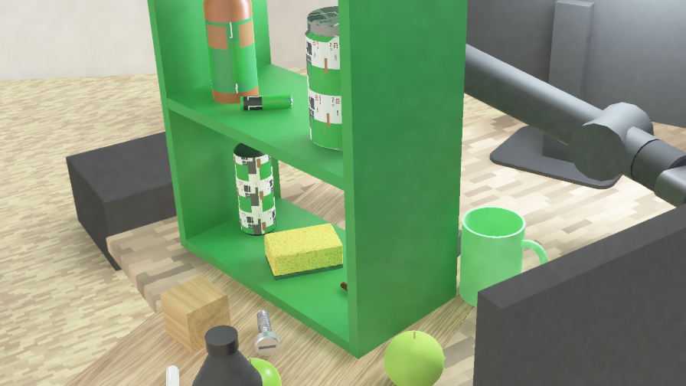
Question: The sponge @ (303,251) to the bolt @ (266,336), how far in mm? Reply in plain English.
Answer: A straight line from the sponge @ (303,251) to the bolt @ (266,336) would be 160 mm long.

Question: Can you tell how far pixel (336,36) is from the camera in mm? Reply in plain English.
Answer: The camera's distance to pixel (336,36) comes out to 930 mm.

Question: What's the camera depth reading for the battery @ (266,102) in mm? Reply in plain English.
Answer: The depth of the battery @ (266,102) is 1103 mm.

